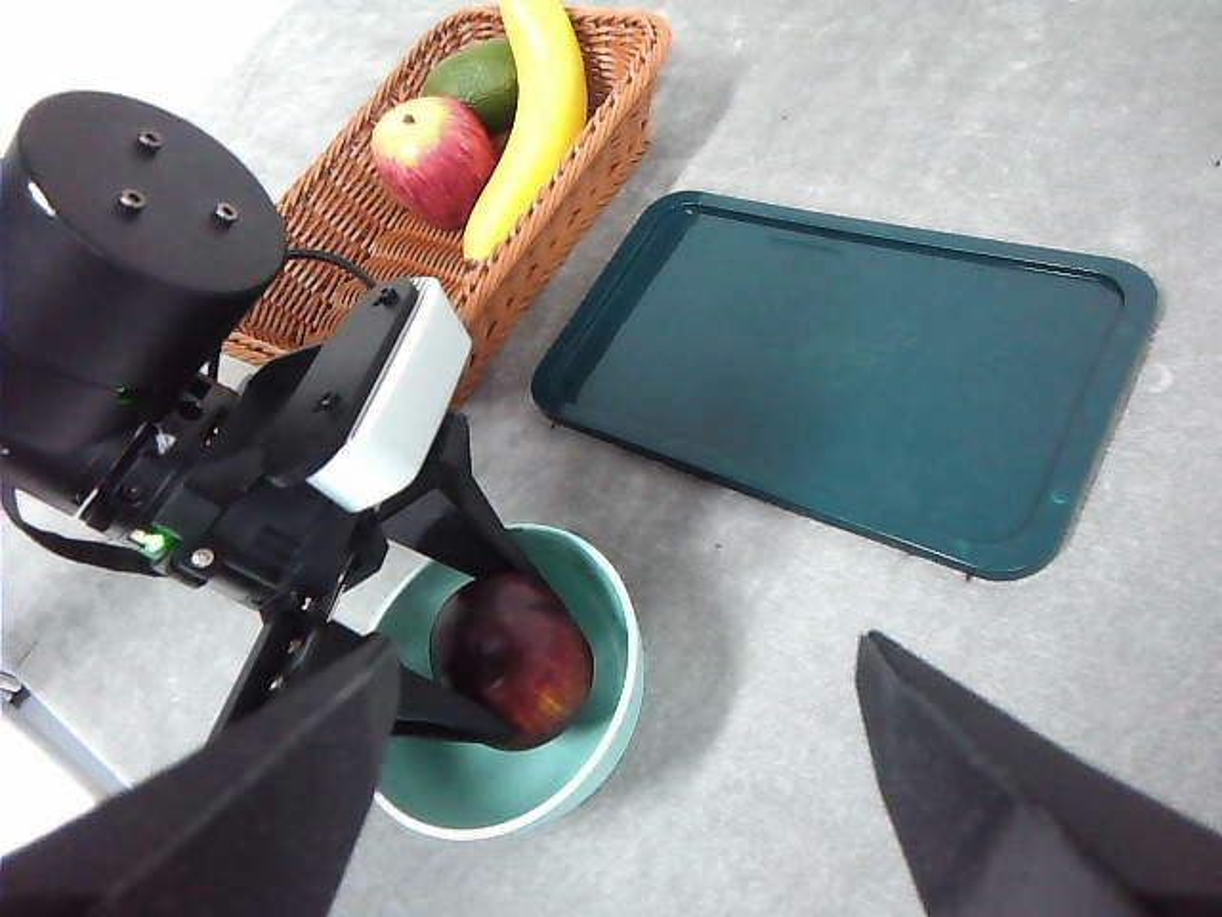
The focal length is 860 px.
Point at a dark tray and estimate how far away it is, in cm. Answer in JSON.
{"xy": [909, 386], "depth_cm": 38.9}
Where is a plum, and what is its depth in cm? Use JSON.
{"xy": [506, 644], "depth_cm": 29.2}
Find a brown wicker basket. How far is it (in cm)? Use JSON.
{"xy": [337, 209], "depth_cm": 55.2}
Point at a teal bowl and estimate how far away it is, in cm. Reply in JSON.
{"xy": [455, 791], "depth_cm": 31.6}
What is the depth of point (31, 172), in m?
0.18
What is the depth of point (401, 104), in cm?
57.0
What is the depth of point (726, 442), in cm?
40.7
